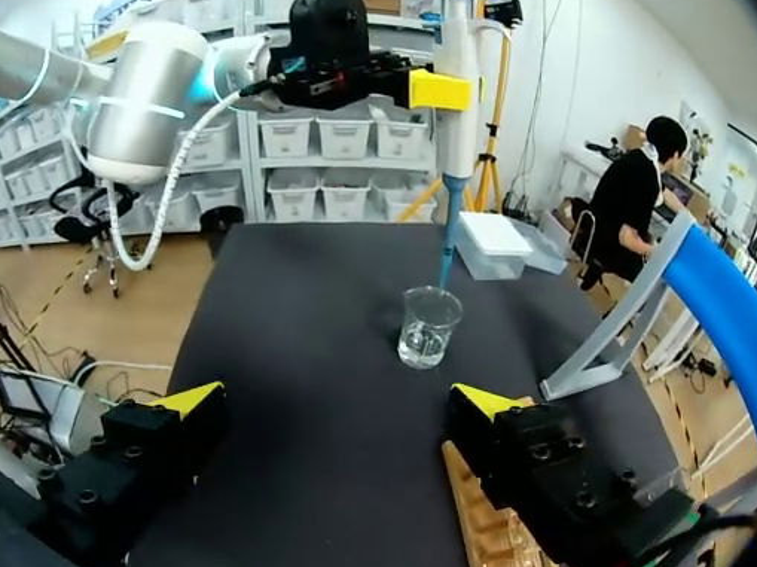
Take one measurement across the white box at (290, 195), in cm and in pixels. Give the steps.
Actual size ~ 26.6 cm
Endpoints: (271, 195), (316, 195)
Size in the image = 316 - 271 = 45 px
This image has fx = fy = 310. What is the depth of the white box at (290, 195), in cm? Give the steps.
Depth = focal length * actual size / size in the image = 310 * 26.6 / 45 = 183.2 cm
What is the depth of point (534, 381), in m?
0.336
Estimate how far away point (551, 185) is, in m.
2.241
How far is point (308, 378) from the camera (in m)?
0.351
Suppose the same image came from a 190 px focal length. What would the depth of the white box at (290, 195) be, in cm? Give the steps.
Depth = focal length * actual size / size in the image = 190 * 26.6 / 45 = 112.3 cm
